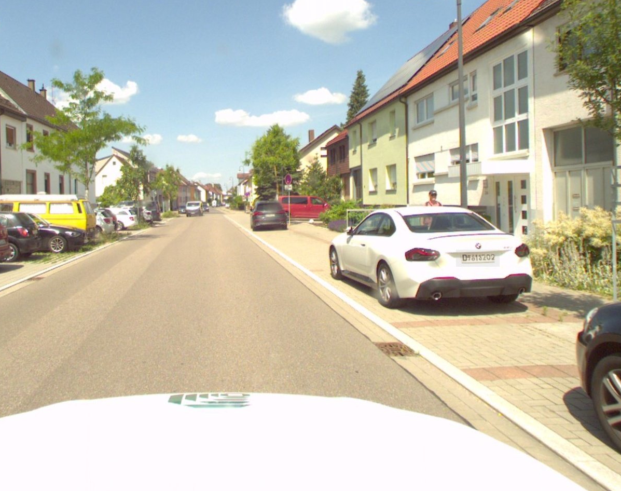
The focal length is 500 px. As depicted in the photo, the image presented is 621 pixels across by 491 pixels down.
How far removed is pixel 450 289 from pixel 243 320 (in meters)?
2.66

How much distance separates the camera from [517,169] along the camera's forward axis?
56.5ft

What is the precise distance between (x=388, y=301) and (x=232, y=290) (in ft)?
9.08

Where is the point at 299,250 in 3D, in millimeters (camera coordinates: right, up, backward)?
(-481, -140, -16324)

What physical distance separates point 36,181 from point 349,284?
29.2 meters

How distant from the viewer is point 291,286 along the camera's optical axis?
9518mm

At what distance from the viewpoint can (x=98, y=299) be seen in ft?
25.9

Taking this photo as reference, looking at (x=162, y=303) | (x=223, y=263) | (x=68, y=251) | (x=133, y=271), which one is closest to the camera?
(x=162, y=303)

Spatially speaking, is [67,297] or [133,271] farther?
[133,271]

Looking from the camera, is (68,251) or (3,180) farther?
(3,180)

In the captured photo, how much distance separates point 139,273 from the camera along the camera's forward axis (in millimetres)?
10863

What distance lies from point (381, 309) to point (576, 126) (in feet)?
10.6

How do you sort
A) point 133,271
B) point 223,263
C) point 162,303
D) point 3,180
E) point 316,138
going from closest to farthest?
1. point 162,303
2. point 133,271
3. point 223,263
4. point 3,180
5. point 316,138

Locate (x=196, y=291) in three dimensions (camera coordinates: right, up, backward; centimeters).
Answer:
(-203, -82, -873)

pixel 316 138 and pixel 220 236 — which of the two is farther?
pixel 316 138

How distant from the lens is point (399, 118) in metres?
27.9

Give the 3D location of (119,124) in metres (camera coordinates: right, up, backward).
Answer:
(-8.25, 5.12, -20.19)

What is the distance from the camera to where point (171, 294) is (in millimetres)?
8419

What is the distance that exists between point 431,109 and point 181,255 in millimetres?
15704

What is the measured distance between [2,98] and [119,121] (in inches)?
543

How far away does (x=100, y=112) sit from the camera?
21830 millimetres

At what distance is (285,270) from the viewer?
1170cm

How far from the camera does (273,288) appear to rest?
9.21 m
